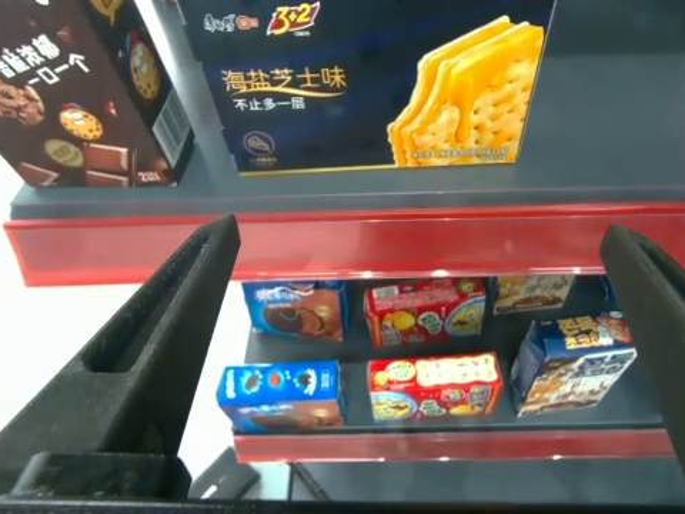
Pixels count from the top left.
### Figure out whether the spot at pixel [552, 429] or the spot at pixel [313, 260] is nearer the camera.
That would be the spot at pixel [313, 260].

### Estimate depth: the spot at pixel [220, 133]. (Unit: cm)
It's roughly 28.3 cm from the lens.

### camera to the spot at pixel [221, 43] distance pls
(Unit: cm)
20.7 cm from the camera.

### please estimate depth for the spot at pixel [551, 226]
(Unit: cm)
Depth: 23.1 cm.

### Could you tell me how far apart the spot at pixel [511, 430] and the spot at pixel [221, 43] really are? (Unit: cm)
Roughly 48.2 cm in a straight line.

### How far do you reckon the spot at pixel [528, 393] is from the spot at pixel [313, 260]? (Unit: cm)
Roughly 34.0 cm in a straight line.

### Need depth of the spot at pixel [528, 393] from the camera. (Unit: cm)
47.9 cm, roughly.

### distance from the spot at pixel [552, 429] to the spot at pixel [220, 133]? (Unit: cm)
Around 46.4 cm.

